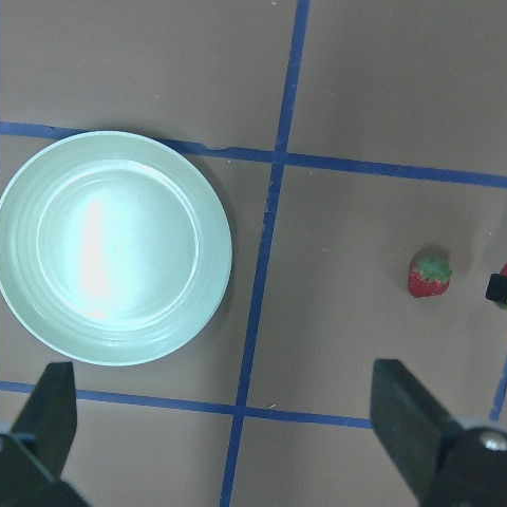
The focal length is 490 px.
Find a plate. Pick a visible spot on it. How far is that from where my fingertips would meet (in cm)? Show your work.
Where the fingertips would meet: pixel (222, 371), depth ≈ 15.9 cm
Plate: pixel (111, 245), depth ≈ 42.2 cm
Ahead = object depth − fingertip depth = 42.2 − 15.9 = 26.3 cm
Right of the fingertips ≈ -7.6 cm
Down from the fingertips ≈ -4.4 cm
Straight-line distance = √(ahead² + right² + down²) = √(26.3² + (-7.6)² + (-4.4)²) = 27.7 cm
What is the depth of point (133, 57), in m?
0.390
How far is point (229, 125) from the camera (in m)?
0.402
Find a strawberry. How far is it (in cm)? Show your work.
Position in the image: (430, 271)
Edges: (427, 257), (431, 295)
Size in pixels = √((431 − 427)² + (295 − 257)²) = 38 px
Actual size ≈ 3.1 cm
Depth = focal length × actual size ÷ size in pixels = 490 × 3.1 ÷ 38 = 40.0 cm
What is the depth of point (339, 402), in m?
0.465
